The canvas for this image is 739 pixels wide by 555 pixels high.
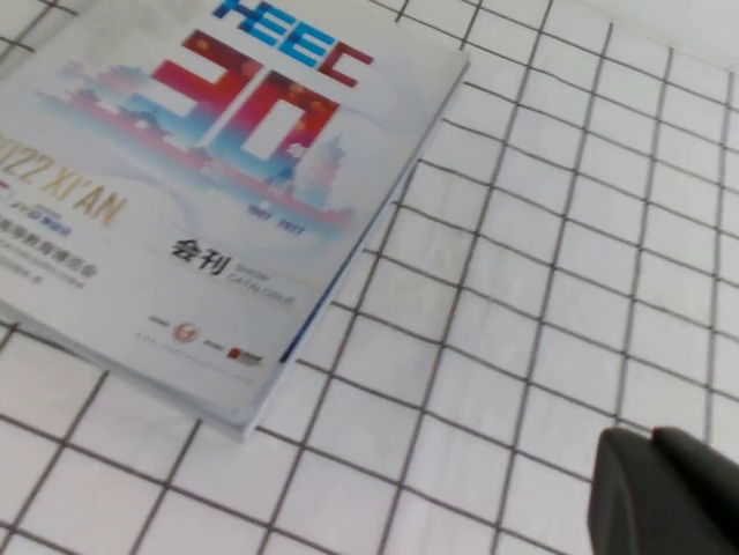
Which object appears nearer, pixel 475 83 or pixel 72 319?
pixel 72 319

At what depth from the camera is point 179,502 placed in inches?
12.36

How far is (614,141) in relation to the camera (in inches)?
19.46

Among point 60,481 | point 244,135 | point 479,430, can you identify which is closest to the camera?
point 60,481

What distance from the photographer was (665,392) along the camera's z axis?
1.288 feet

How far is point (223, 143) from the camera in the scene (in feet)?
1.34

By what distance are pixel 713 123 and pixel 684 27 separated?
87mm

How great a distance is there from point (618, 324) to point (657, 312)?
30 millimetres

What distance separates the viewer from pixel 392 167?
1.413 feet

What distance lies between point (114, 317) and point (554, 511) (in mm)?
237

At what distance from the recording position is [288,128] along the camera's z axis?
1.395ft

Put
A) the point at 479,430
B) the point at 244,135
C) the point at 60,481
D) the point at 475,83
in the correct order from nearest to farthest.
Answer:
the point at 60,481, the point at 479,430, the point at 244,135, the point at 475,83

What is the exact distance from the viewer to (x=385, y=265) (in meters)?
0.40

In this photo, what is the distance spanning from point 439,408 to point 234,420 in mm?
106

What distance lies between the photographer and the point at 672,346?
16.17 inches

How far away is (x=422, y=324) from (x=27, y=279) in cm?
20.4

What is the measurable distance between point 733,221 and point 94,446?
0.42 meters

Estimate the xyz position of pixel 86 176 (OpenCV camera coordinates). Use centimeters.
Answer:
(-15.0, -6.5, 37.9)

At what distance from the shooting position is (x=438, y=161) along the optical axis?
45.2 centimetres

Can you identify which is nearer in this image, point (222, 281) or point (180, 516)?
point (180, 516)

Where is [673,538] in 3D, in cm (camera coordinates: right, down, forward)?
(3.7, 2.9, 8.4)

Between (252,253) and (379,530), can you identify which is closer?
(379,530)

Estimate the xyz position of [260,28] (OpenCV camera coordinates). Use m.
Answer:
(-0.068, -0.177, 0.462)
